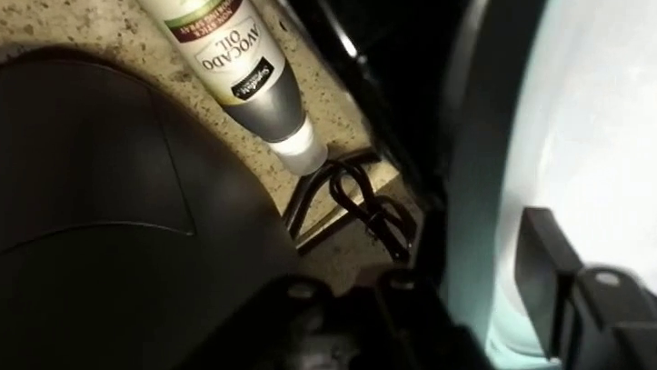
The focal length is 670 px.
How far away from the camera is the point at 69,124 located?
33.6cm

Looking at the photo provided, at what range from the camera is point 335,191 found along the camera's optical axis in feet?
1.74

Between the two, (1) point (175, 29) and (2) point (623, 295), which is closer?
(2) point (623, 295)

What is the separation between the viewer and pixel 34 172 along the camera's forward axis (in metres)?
0.31

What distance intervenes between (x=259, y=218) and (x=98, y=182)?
0.10 m

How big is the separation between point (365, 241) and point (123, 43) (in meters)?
0.26

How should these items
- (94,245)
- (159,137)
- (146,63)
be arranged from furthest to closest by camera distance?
1. (146,63)
2. (159,137)
3. (94,245)

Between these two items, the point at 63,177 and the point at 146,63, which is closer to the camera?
the point at 63,177

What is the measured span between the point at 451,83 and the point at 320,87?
356 millimetres

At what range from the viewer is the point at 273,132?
431mm

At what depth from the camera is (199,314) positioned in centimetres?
27.1

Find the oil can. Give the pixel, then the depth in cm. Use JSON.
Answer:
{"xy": [216, 25], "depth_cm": 36.4}

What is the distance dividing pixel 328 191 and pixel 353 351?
43.0 cm

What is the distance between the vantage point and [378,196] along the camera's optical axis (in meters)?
0.55

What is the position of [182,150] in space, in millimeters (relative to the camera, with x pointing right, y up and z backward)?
(-78, 18, -361)

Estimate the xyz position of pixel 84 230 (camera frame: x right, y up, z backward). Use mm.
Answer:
(-102, -19, -285)

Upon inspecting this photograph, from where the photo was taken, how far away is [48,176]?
1.005 ft

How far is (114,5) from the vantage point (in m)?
0.40
